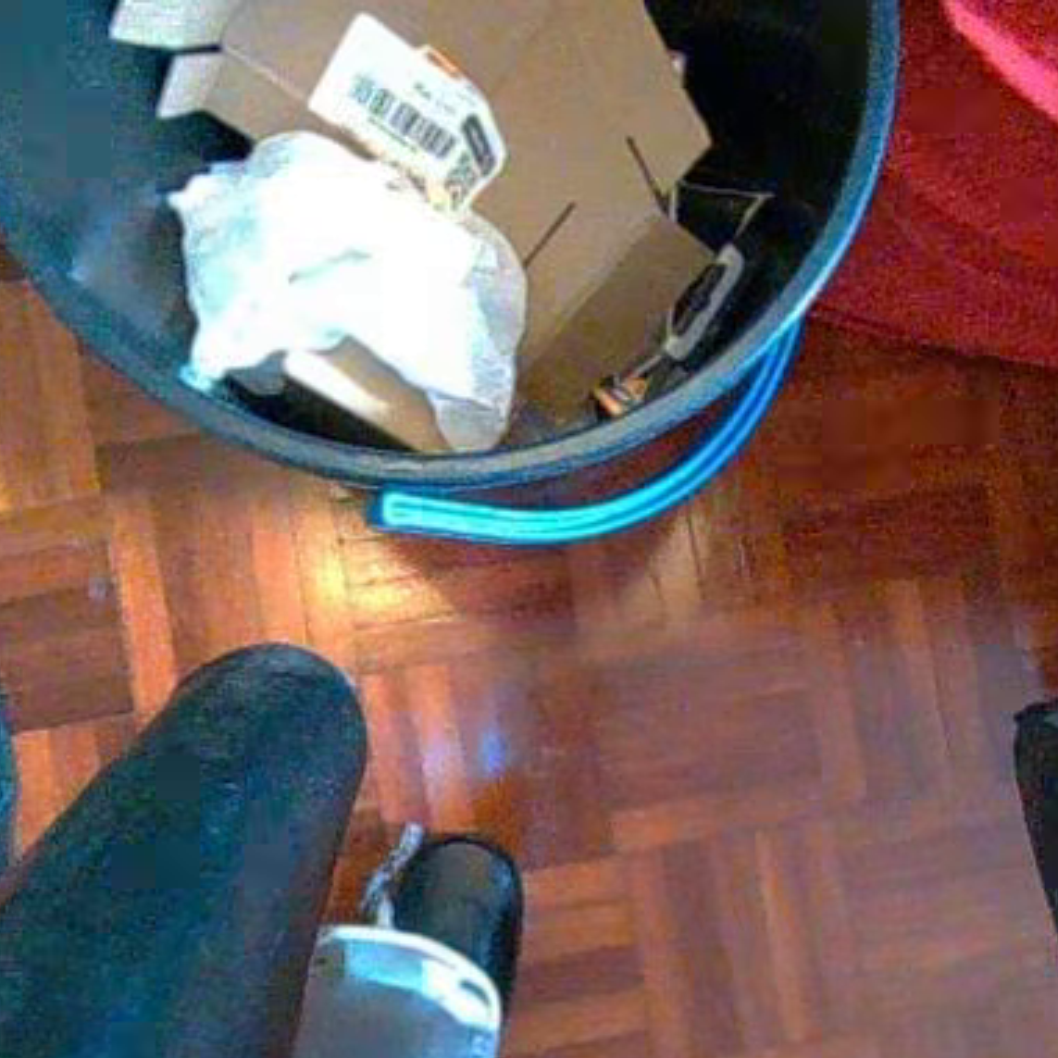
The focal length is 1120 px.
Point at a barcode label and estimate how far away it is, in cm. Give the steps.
Pixel: (406, 123)
Endpoints: (354, 88), (451, 152)
Apparent span = sqrt((451 - 354)^2 + (152 - 88)^2) = 116 px
Physical span: about 4.6 cm
Distance = focal length * physical span / apparent span = 1120 * 4.6 / 116 = 44.4 cm
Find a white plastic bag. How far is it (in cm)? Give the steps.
Pixel: (315, 248)
Endpoints: (184, 240), (523, 327)
Apparent span = sqrt((523 - 184)^2 + (327 - 240)^2) = 350 px
Physical span: about 14.4 cm
Distance = focal length * physical span / apparent span = 1120 * 14.4 / 350 = 46.1 cm
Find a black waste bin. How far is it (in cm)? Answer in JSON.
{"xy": [73, 154], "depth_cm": 39.9}
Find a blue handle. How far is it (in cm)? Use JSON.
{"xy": [395, 512], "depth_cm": 36.7}
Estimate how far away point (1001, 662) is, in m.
0.66
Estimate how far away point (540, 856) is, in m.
0.64
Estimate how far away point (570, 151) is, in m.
0.44
